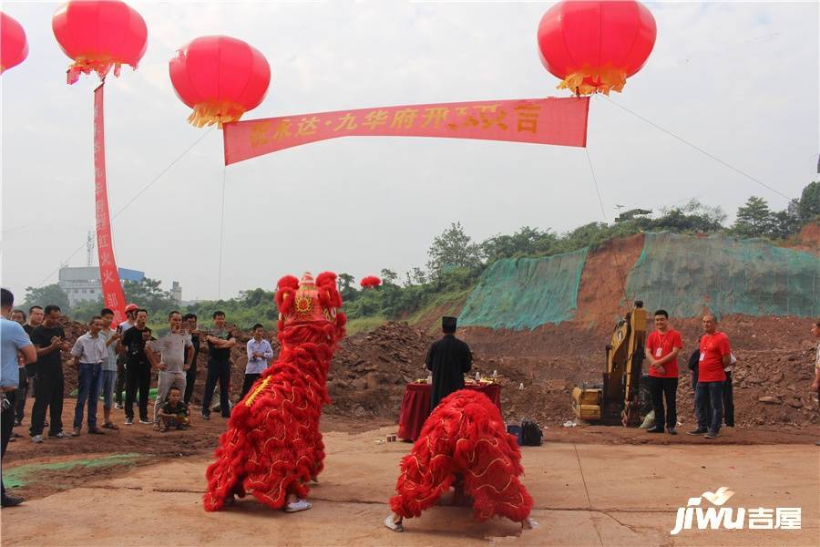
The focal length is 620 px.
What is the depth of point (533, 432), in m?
7.590
